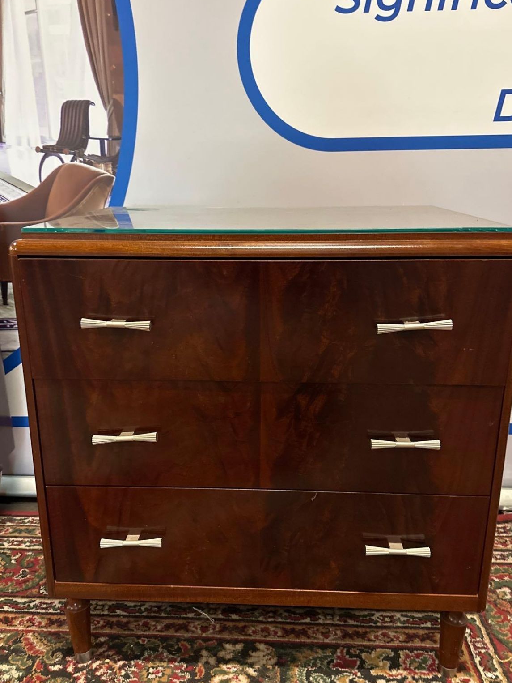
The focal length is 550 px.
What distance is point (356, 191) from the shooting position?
149 centimetres

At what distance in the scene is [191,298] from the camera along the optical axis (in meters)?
0.92

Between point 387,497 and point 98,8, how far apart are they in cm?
136

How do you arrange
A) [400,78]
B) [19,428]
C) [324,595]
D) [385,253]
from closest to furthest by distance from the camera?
1. [385,253]
2. [324,595]
3. [400,78]
4. [19,428]

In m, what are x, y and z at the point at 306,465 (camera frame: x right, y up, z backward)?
(0.09, -0.23, -1.01)

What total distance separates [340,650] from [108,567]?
1.75ft

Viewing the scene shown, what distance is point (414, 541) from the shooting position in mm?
1045

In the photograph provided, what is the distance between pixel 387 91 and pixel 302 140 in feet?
0.80

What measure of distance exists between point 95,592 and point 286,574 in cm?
39

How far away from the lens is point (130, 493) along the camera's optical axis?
40.6 inches

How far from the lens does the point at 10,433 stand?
63.2 inches

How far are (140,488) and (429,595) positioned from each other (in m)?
0.59

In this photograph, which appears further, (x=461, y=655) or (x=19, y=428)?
(x=19, y=428)

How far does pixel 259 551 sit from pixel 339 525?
0.16 metres

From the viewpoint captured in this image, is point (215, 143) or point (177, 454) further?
point (215, 143)

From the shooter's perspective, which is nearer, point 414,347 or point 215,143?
point 414,347

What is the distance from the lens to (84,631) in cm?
113

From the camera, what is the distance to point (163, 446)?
3.29 feet

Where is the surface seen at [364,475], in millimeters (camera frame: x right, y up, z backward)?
(198, -246, -1011)

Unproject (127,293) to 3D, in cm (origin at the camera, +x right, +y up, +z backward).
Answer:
(-22, 8, -92)

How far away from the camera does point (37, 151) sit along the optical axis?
1.51m

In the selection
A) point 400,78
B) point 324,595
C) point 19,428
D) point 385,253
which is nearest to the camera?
point 385,253

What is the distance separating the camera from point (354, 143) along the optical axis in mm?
1453
